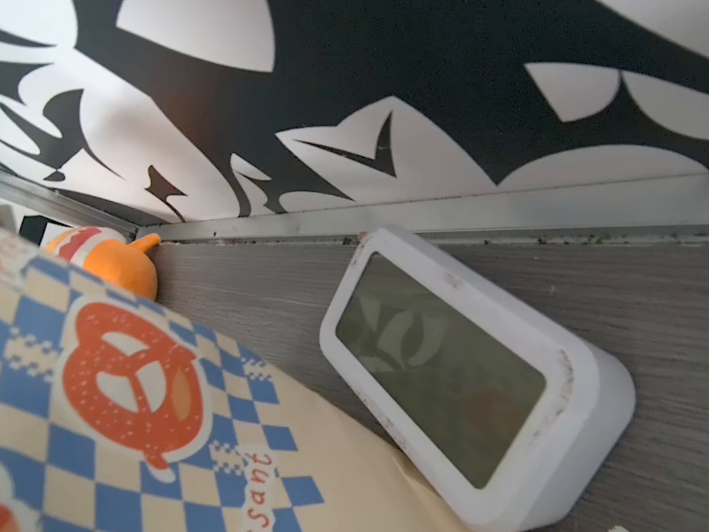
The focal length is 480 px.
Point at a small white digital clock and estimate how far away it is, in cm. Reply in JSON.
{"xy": [501, 401], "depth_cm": 16.9}
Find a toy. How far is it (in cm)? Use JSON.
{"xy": [94, 247], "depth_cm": 54.8}
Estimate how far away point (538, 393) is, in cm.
15.9
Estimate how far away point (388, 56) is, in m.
0.20
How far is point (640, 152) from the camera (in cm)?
20.4
